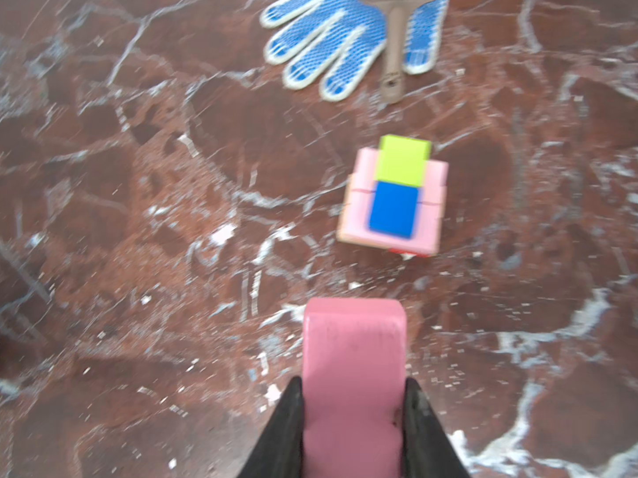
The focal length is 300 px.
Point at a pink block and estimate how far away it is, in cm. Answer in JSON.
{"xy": [355, 331], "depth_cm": 8.2}
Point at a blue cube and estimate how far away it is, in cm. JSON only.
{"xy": [396, 199], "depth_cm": 18.6}
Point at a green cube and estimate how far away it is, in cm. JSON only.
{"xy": [402, 153], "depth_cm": 19.4}
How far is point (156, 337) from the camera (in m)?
0.238
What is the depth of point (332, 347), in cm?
8.3
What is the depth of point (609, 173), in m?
0.241
